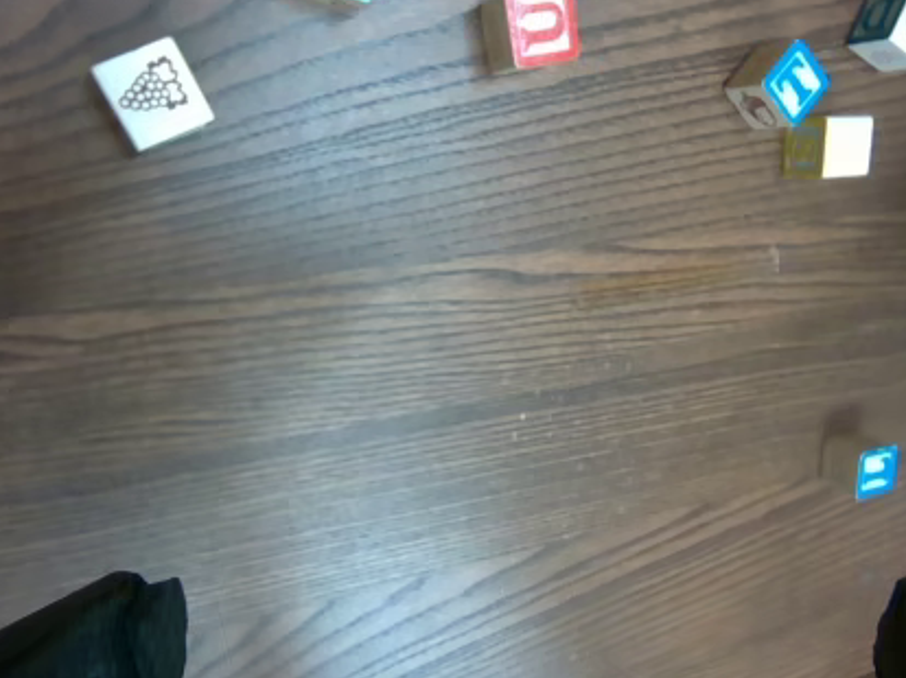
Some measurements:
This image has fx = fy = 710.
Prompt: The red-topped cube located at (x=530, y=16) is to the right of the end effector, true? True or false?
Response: true

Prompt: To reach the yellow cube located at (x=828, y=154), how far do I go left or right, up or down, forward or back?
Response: Travel 16.7 cm to the right, 1.0 cm up and 29.9 cm forward.

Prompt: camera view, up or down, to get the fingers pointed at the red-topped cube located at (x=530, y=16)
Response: Nudge it up.

